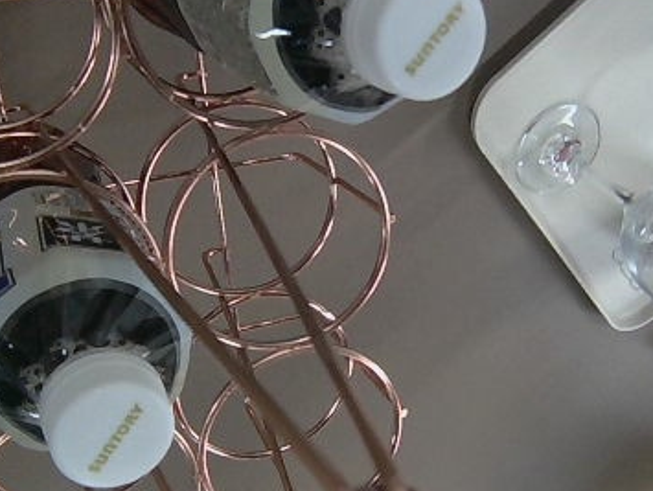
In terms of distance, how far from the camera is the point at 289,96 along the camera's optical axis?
0.27 m

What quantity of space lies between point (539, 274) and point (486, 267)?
2.16 inches

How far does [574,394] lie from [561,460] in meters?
0.09

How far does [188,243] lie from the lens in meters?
0.55

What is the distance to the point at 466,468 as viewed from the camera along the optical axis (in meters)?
0.78

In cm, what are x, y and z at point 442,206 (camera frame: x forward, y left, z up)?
(61.3, -8.3, 2.8)

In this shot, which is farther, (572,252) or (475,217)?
(572,252)

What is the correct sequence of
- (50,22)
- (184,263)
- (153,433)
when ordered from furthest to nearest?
(184,263) > (50,22) > (153,433)

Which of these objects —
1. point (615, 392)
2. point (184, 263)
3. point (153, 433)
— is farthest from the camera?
point (615, 392)

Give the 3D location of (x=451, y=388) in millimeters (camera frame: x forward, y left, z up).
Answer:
(719, -106, -122)

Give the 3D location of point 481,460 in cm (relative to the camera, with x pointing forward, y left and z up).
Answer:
(78.5, -14.3, -20.0)

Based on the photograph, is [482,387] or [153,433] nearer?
[153,433]

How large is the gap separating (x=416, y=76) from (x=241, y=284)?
0.36 metres

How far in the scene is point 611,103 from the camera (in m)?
0.62

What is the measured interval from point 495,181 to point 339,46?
1.278 ft

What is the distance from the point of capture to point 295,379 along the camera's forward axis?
0.65 meters

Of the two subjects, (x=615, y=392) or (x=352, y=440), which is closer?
(x=352, y=440)

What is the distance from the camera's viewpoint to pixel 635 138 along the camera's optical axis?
64.5cm

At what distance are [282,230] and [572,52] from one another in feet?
0.76

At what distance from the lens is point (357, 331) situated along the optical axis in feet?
2.12

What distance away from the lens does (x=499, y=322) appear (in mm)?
699

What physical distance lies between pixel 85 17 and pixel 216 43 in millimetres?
195

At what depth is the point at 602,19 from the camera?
1.886ft
